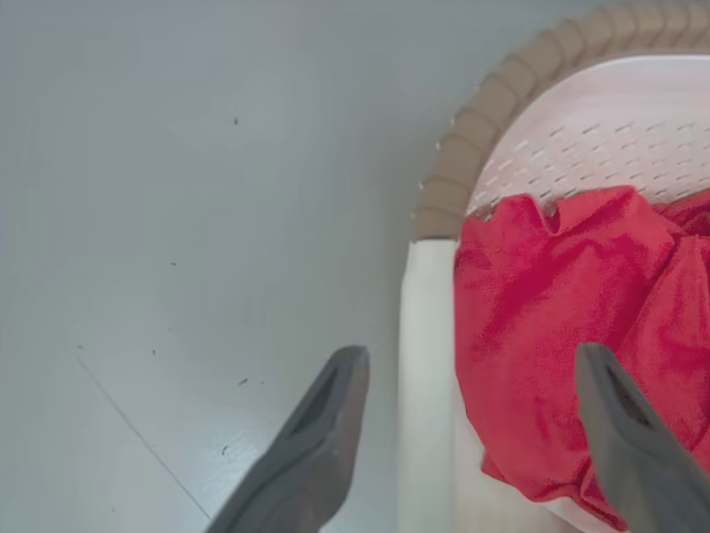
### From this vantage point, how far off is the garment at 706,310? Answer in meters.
about 0.186 meters

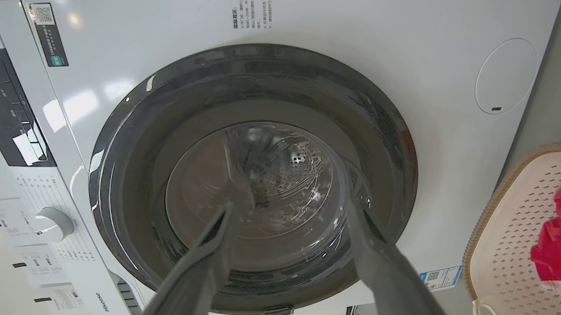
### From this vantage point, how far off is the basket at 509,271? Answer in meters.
about 0.393 meters

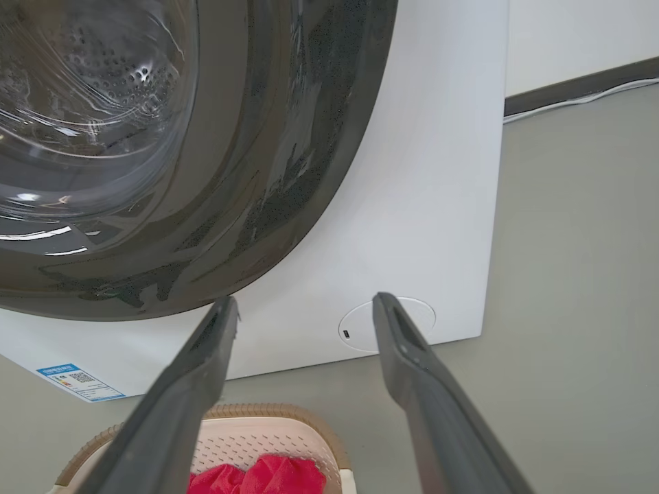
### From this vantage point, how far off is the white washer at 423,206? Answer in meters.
about 0.250 meters

